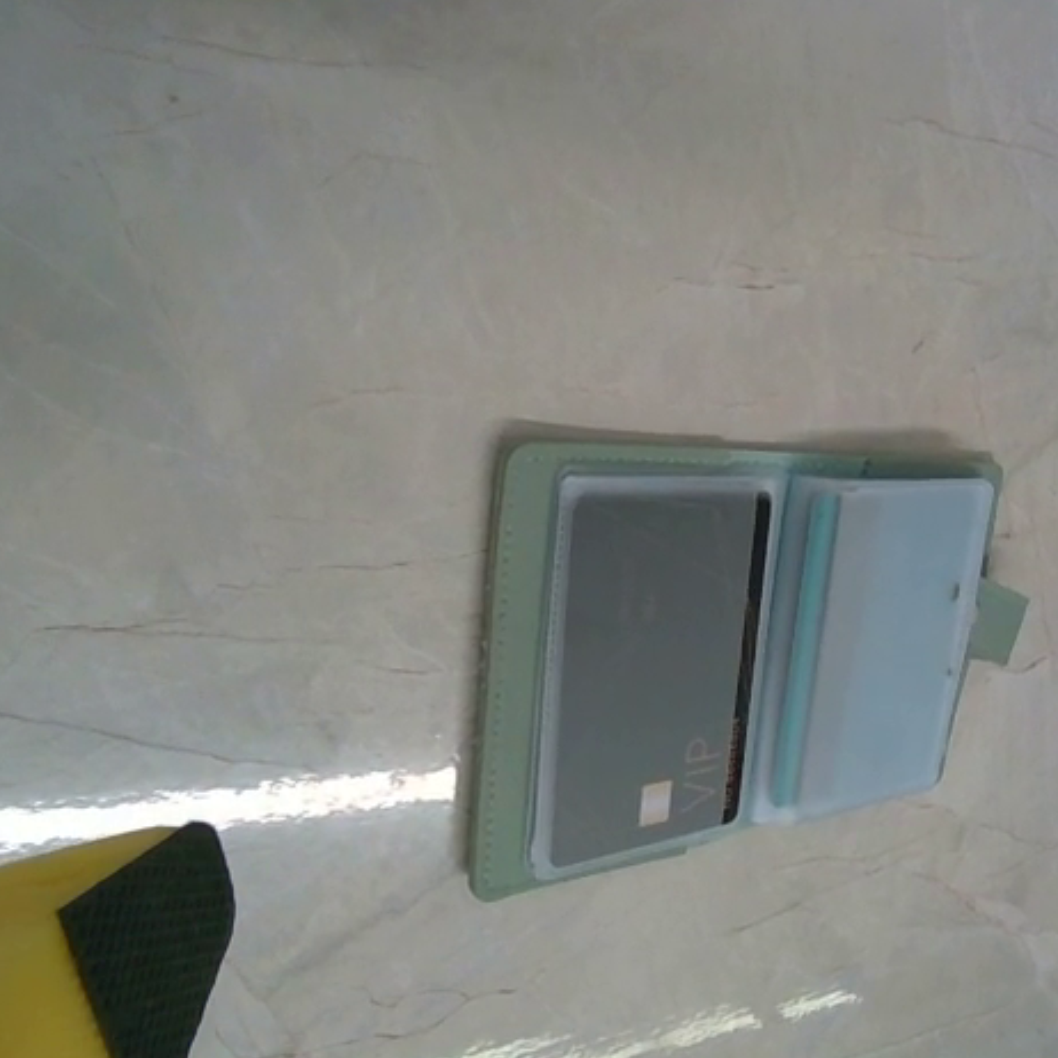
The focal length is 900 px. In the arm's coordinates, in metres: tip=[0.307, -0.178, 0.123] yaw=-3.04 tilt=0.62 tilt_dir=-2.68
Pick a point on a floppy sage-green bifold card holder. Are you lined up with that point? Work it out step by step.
Floppy sage-green bifold card holder: at (736, 635)
Going straight down, the gripper lands at: (367, 608)
Gap right in the image ≈ 0.084 m
Gap up in the image ≈ -0.021 m
Image right, in the arm's axes = (cos(yaw), sin(yaw)) = (cos(-3.04), sin(-3.04)) = (-0.995, -0.101)
Image up, in the arm's axes = (-sin(yaw), cos(yaw)) = (0.101, -0.995)
Move = gap right × image right + gap up × image up = 0.084 × (-0.995, -0.101) + (-0.021) × (0.101, -0.995) = (-0.086, 0.012) m
New position = tip + move = (0.307, -0.178) + (-0.086, 0.012) = (0.221, -0.166) m
Length of the move = √((-0.086)² + 0.012²) = 0.087 m
Lined up (within 0.02 m)? 0.087 ≥ 0.02, so no
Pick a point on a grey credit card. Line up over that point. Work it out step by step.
Grey credit card: at (665, 566)
Going straight down, the gripper lands at: (367, 608)
Gap right in the image ≈ 0.064 m
Gap up in the image ≈ -0.001 m
Image right, in the arm's axes = (cos(yaw), sin(yaw)) = (cos(-3.04), sin(-3.04)) = (-0.995, -0.101)
Image up, in the arm's axes = (-sin(yaw), cos(yaw)) = (0.101, -0.995)
Move = gap right × image right + gap up × image up = 0.064 × (-0.995, -0.101) + (-0.001) × (0.101, -0.995) = (-0.064, -0.005) m
New position = tip + move = (0.307, -0.178) + (-0.064, -0.005) = (0.243, -0.183) m
Length of the move = √((-0.064)² + (-0.005)²) = 0.064 m
Lined up before the move (within 0.02 m)? 0.064 ≥ 0.02, so no
